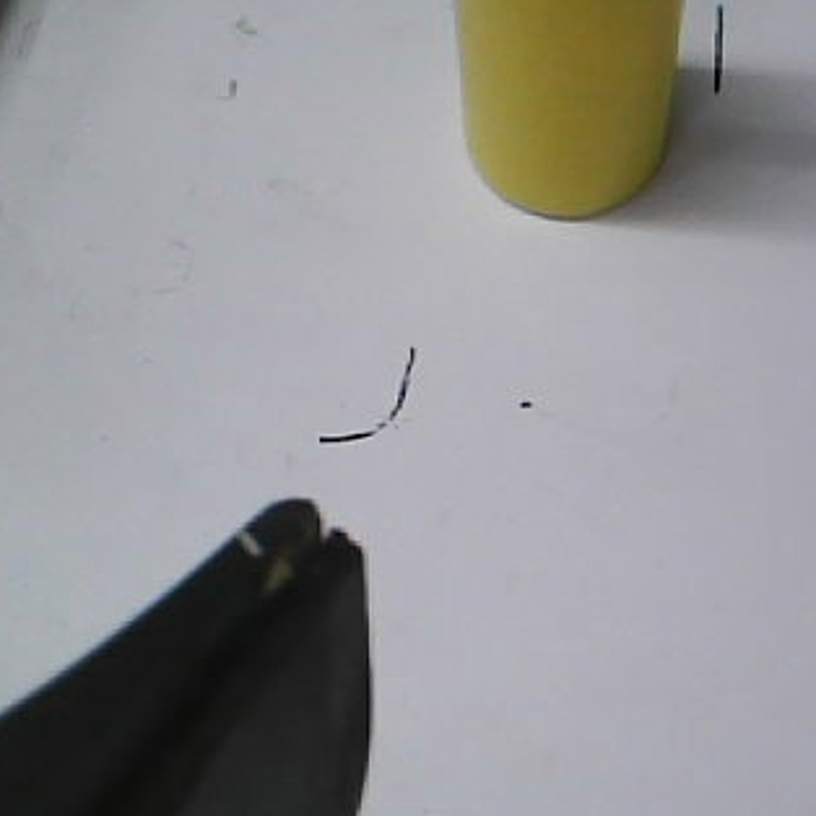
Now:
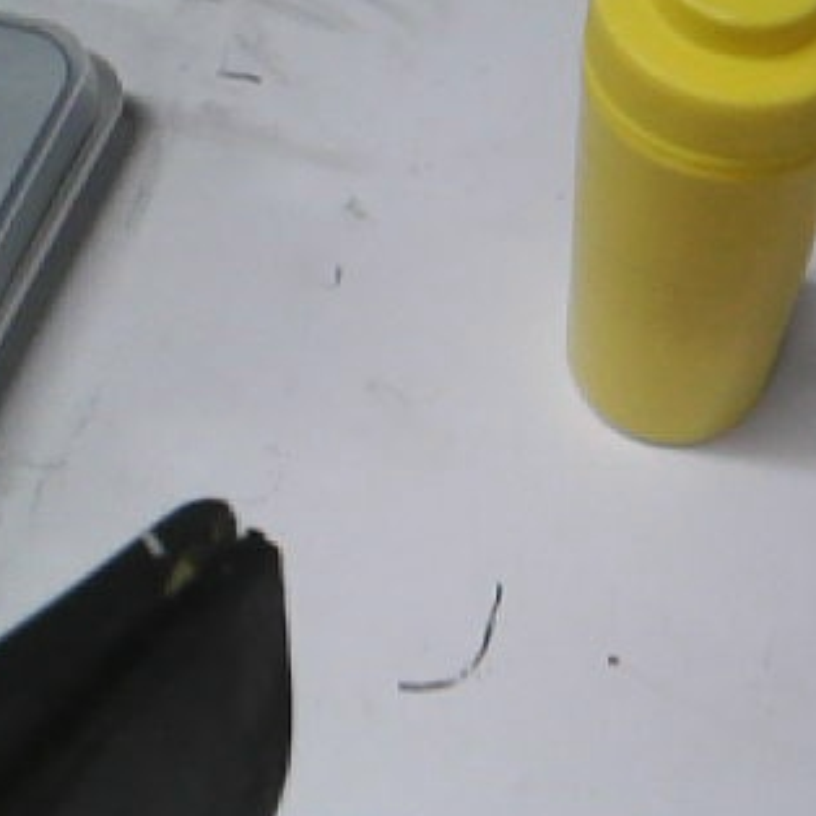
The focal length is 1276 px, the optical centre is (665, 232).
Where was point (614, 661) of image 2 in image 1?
[527, 405]
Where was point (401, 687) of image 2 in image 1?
[322, 440]
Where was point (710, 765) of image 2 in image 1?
[624, 490]
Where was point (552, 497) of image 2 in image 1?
[458, 272]
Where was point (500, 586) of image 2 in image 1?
[413, 350]
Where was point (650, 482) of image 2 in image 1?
[553, 253]
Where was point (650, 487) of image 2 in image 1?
[553, 258]
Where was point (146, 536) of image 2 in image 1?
on the gripper
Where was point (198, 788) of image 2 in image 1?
on the gripper
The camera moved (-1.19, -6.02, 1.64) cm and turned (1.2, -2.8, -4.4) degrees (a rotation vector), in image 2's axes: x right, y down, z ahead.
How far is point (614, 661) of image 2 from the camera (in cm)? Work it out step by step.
In image 1: (527, 405)
Lens distortion: small
Corrected for the turn = (527, 405) rotated by (-1.2, 2.8, 4.4) degrees = (576, 423)
Disparity in y = 423 - 661 = -238 px
Pixels from centre = 423 - 232 = 191 px
Depth = (focal length × move down - pixels from centre × move ahead) / disparity = (1276 × (-6.02) - 191 × 1.64) / (-238) = (-7681.52 - 313.24) / (-238) = -7994.76 / (-238) = 33.6 cm
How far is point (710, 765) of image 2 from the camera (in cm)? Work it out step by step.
In image 1: (624, 490)
Lens distortion: small
Corrected for the turn = (624, 490) rotated by (-1.2, 2.8, 4.4) degrees = (665, 516)
Disparity in y = 516 - 765 = -249 px
Pixels from centre = 516 - 232 = 284 px
Depth = (focal length × move down - pixels from centre × move ahead) / disparity = (1276 × (-6.02) - 284 × 1.64) / (-249) = (-7681.52 - 465.76) / (-249) = -8147.28 / (-249) = 32.7 cm
